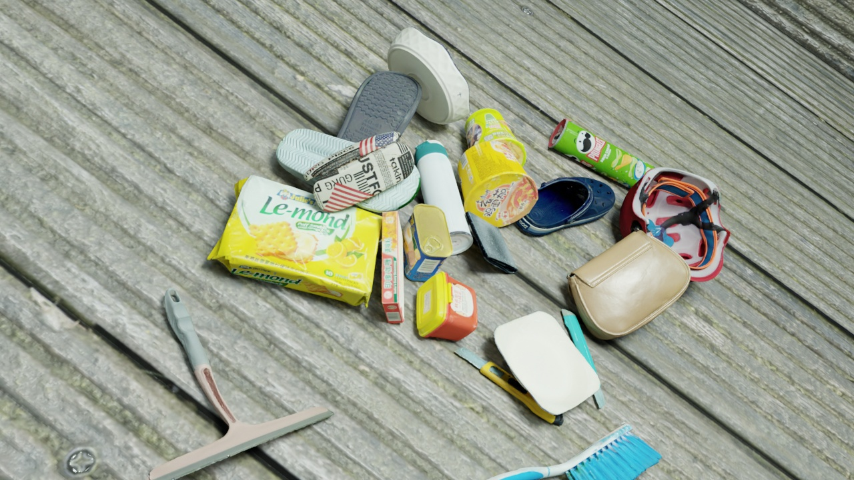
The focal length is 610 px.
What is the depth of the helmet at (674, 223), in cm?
123.3
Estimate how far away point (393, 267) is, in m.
0.93
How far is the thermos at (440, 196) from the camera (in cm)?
109.7
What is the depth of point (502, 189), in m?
1.07
